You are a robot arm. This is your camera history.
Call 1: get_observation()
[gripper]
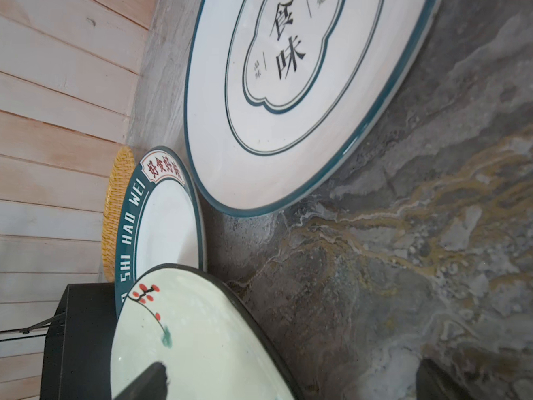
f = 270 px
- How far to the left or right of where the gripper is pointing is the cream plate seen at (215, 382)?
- It's 0.042 m left.
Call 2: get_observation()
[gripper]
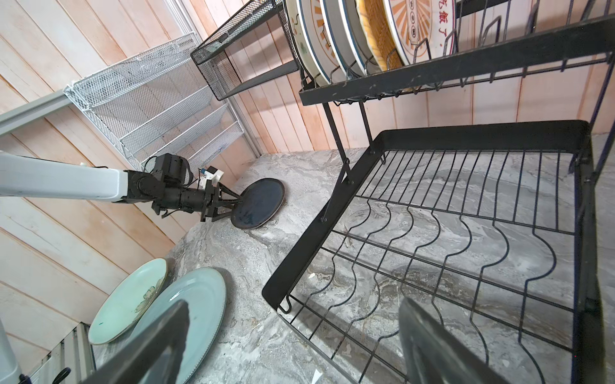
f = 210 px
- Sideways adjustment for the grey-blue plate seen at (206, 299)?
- Roughly 0.170 m left for the grey-blue plate seen at (206, 299).
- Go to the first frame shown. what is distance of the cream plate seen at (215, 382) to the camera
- Looks like 0.158 m.
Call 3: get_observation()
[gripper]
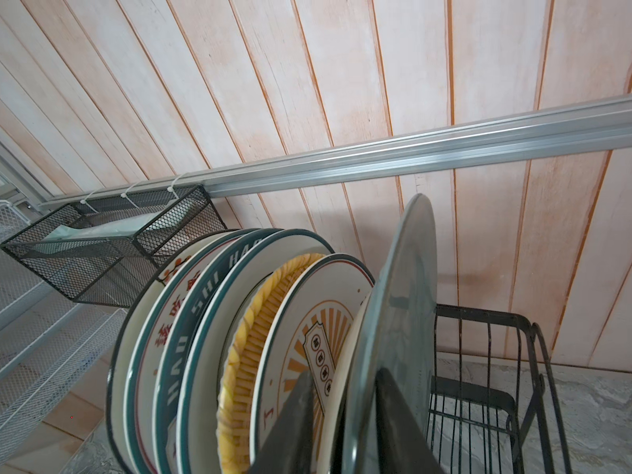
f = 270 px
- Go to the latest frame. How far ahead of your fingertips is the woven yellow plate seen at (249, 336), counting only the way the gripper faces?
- 0.057 m along the approach axis.
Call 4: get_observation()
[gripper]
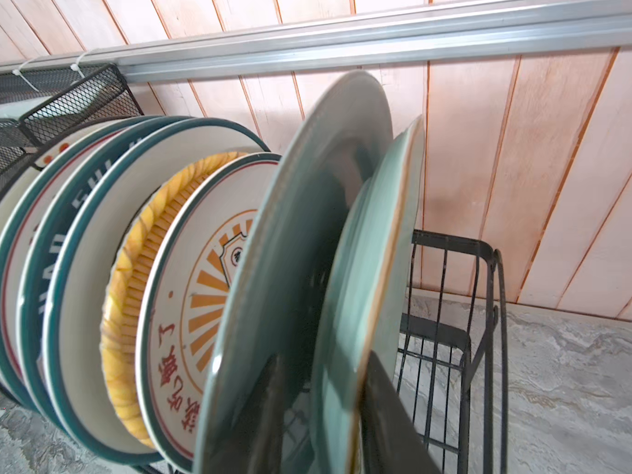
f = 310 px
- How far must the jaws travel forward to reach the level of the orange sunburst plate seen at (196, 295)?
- Roughly 0.067 m ahead of the tips.
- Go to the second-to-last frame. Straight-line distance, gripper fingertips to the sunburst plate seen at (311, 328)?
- 0.107 m from the fingertips.
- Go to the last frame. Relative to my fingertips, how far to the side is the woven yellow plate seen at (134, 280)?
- Looks like 0.088 m left.
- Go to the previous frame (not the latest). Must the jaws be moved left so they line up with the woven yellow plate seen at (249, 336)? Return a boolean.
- True
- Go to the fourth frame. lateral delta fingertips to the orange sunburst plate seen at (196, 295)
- It's 0.066 m left.
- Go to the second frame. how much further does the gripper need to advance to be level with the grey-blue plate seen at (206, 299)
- It's 0.232 m.
